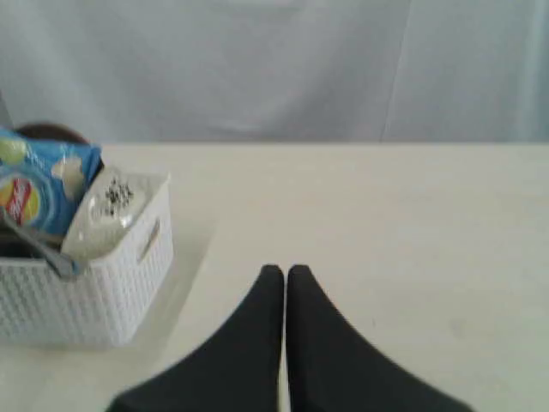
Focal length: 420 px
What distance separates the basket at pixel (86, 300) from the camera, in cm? 32.7 cm
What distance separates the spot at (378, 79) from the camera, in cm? 77.8 cm
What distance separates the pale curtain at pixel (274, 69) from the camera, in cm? 76.8 cm
